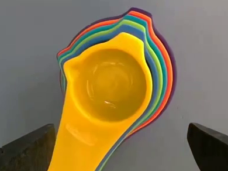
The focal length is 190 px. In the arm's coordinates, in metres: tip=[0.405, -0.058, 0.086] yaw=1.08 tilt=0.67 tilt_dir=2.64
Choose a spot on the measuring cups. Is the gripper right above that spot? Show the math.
Measuring cups: pixel (112, 93)
Spot straight below the gripper: (126, 136)
Offset right in the picture ≈ -0.008 m
Offset up in the picture ≈ 0.026 m
Picture right, in the arm's axes = (cos(yaw), sin(yaw)) = (cos(1.08), sin(1.08)) = (0.471, 0.882)
Picture up, in the arm's axes = (-sin(yaw), cos(yaw)) = (-0.882, 0.471)
Move = offset right * picture right + offset up * picture up = -0.008 * (0.471, 0.882) + 0.026 * (-0.882, 0.471) = (-0.027, 0.005) m
New position = tip + move = (0.405, -0.058) + (-0.027, 0.005) = (0.378, -0.053) m
Distance to move = sqrt((-0.027)^2 + 0.005^2) = 0.027 m
Lined up (within 0.02 m)? 0.027 >= 0.02, so no
